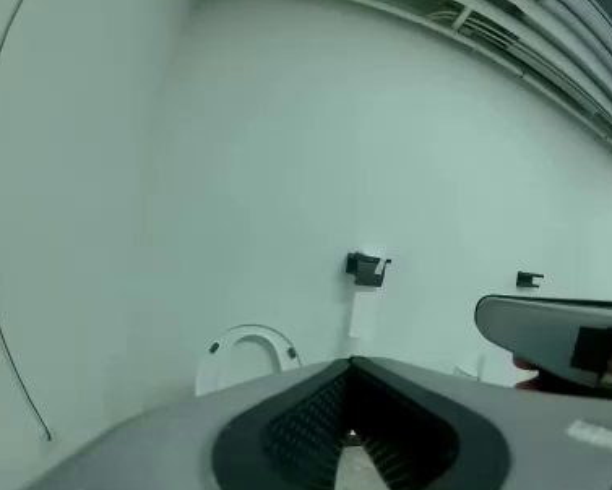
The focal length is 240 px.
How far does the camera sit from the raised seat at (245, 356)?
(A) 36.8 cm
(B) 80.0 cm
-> B
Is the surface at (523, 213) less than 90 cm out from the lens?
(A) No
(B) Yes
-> A
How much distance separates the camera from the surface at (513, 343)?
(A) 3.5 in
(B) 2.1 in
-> A
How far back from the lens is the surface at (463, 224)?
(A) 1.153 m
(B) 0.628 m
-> A
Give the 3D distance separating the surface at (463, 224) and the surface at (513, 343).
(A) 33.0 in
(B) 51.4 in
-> B
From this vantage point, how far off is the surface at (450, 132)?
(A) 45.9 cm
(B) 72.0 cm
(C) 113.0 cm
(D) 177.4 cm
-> C
